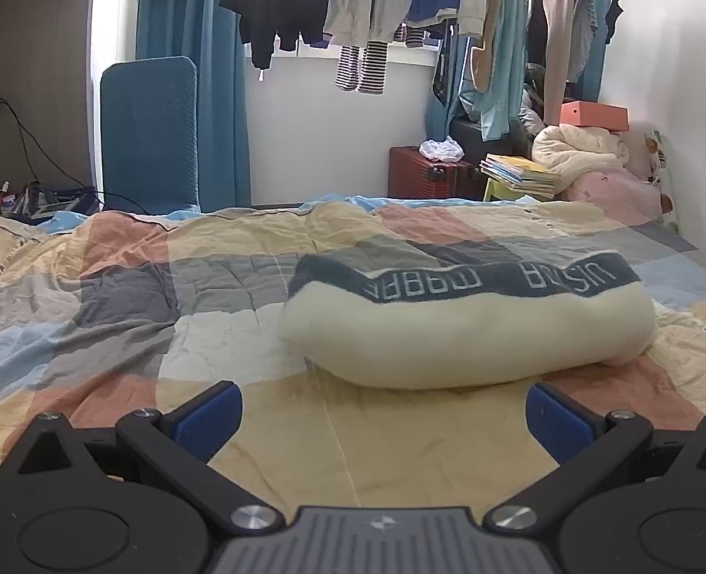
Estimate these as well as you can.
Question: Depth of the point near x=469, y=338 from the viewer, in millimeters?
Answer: 446 mm

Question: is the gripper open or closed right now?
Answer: it's open, with its two jaws wide apart.

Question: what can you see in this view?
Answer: there's a bed with a patchwork cover and a long pillow on it, plus hanging clothes, blue curtains, a blue chair-like panel, a red suitcase, a stack of books and some bundled bedding.

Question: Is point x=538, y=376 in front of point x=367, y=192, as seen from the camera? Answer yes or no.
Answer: yes

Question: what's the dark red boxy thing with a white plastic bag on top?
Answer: it looks like a suitcase.

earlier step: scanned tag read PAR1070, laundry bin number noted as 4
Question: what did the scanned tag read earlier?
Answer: PAR1070

